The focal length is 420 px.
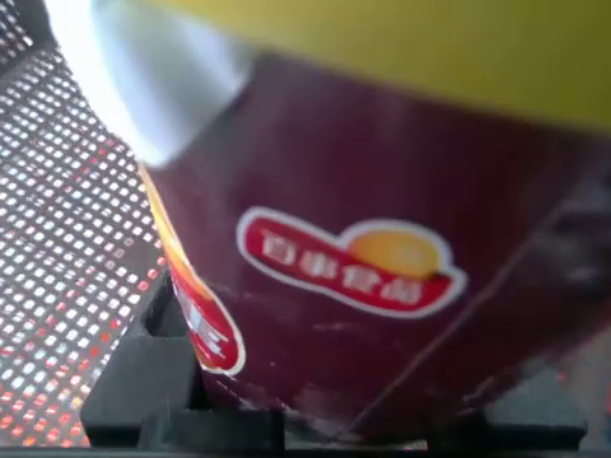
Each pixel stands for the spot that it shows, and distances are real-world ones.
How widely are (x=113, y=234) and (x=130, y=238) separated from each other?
14 mm

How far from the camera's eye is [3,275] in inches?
11.59

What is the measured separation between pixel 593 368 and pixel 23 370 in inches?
13.27

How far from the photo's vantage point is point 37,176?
330 mm

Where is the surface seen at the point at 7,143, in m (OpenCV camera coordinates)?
(-0.256, -0.074, 0.339)

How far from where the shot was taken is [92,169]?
33.7 cm

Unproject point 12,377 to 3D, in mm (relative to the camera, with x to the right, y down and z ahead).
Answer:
(-198, 100, 266)

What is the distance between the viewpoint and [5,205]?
1.041 ft

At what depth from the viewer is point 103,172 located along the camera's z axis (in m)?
0.338

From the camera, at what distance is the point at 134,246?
315 mm

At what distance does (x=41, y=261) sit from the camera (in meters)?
0.302

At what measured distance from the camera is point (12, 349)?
27.3 cm

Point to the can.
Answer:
(376,280)

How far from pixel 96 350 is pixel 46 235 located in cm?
10.3
